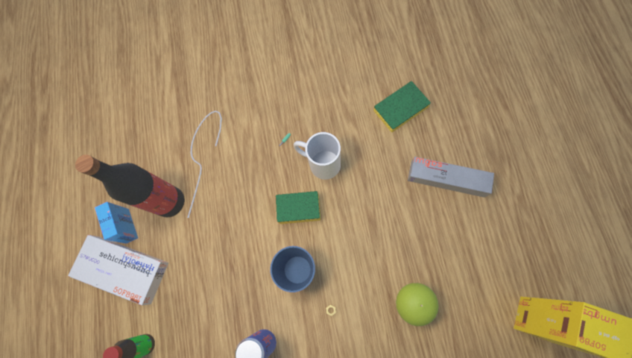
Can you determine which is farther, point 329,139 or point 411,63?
point 411,63

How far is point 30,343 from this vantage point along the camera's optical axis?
32.32 inches

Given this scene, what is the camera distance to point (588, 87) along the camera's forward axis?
0.88m

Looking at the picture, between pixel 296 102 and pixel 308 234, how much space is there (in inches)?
12.98

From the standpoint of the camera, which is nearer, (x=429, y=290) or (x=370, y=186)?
(x=429, y=290)

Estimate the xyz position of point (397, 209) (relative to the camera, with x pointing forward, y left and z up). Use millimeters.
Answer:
(841, -184, -70)

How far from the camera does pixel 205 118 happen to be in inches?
36.72

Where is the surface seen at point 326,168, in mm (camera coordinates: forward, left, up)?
(790, -23, 21)

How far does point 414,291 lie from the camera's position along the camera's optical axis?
2.384ft

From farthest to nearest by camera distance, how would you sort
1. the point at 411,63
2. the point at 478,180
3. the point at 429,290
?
1. the point at 411,63
2. the point at 478,180
3. the point at 429,290

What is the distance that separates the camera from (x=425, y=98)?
881mm

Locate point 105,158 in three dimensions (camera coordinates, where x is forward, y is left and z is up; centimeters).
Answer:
(92.6, 52.4, 5.1)

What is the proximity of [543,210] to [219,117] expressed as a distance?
78.4 centimetres

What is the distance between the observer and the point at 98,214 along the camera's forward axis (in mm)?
798

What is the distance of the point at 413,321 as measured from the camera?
0.72 meters

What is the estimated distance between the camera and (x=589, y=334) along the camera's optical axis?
55.7 centimetres

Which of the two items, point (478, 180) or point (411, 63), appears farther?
point (411, 63)

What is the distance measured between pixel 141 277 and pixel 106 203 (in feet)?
0.57

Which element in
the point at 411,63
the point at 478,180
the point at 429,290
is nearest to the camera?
the point at 429,290

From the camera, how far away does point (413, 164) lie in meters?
0.82

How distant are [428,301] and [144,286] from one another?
23.20 inches

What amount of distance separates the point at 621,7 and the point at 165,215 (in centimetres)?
122.4

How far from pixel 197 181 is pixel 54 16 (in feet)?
2.21
